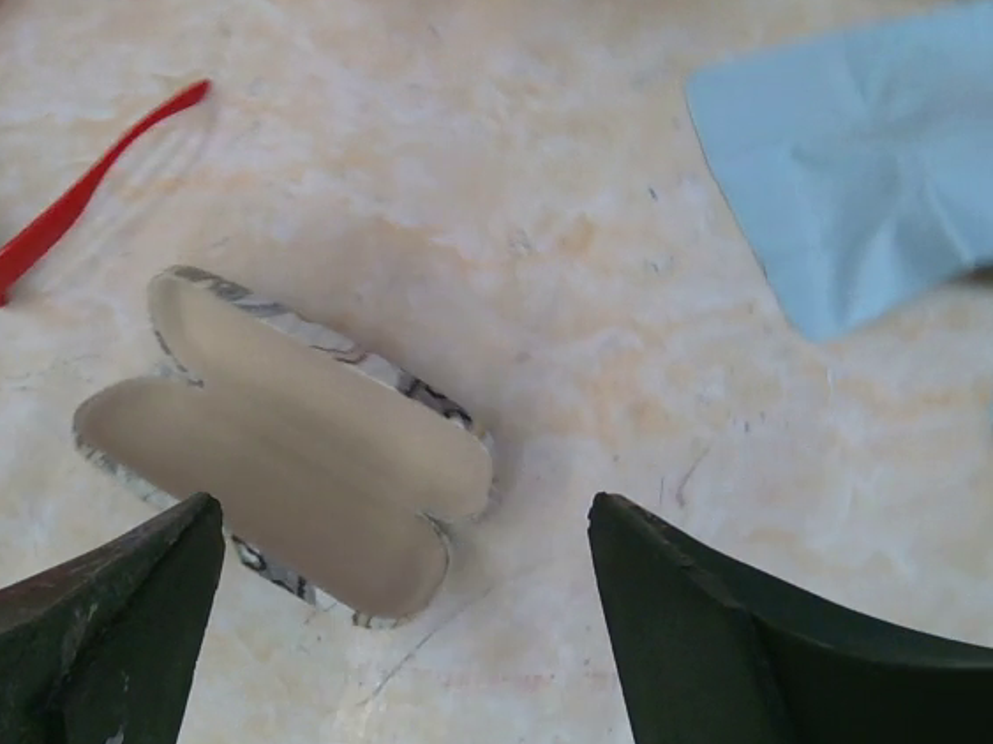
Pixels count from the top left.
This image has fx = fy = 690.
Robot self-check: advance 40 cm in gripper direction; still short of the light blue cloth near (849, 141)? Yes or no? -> No
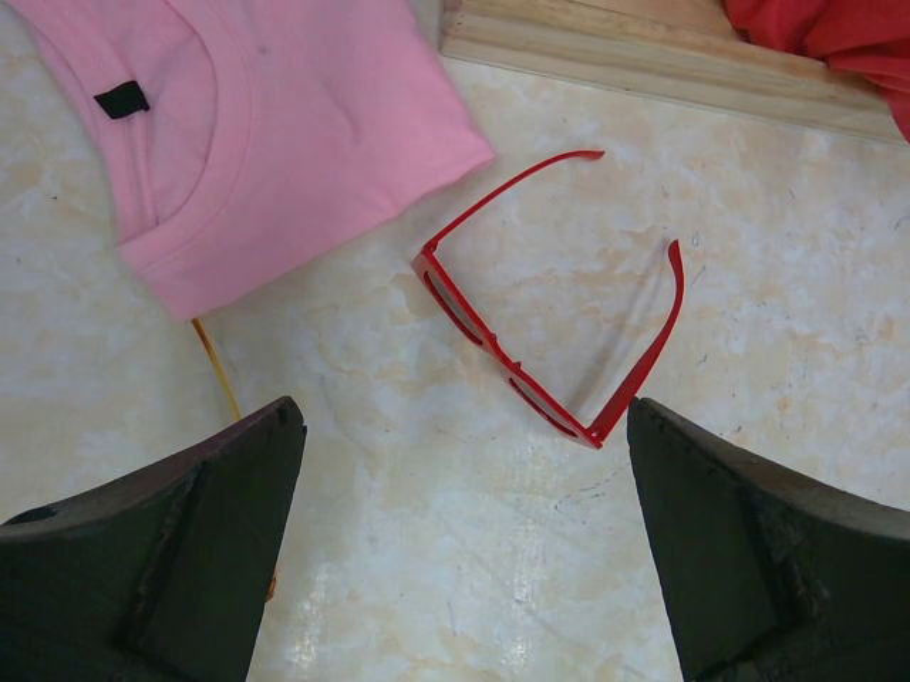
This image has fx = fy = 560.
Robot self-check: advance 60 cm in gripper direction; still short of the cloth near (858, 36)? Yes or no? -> No
